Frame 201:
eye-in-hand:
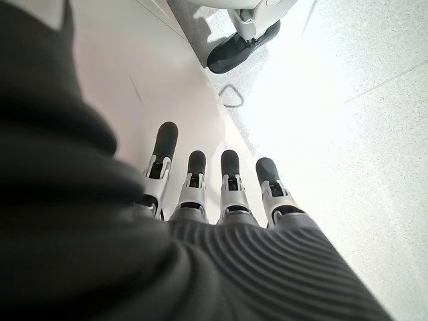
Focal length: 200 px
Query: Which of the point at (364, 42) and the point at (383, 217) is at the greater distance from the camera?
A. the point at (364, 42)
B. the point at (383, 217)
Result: B. the point at (383, 217)
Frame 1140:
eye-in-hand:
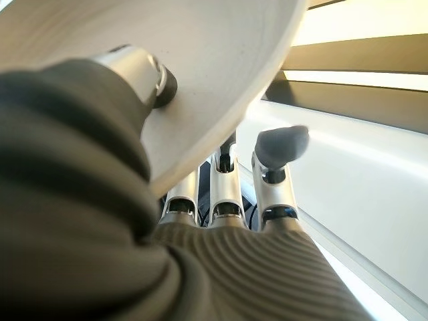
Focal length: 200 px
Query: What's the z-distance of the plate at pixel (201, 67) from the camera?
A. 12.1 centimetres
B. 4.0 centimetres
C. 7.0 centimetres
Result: A. 12.1 centimetres
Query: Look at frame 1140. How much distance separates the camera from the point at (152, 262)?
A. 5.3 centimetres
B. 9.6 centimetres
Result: A. 5.3 centimetres
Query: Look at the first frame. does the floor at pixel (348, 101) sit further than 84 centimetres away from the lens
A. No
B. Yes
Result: A. No
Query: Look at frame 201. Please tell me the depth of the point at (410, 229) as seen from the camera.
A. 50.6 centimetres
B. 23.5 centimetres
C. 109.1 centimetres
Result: A. 50.6 centimetres
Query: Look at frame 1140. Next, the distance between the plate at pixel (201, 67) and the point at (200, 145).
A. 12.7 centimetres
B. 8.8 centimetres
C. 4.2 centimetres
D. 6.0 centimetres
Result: D. 6.0 centimetres
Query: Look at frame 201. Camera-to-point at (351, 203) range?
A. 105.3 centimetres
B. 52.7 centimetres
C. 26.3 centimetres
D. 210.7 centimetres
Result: B. 52.7 centimetres
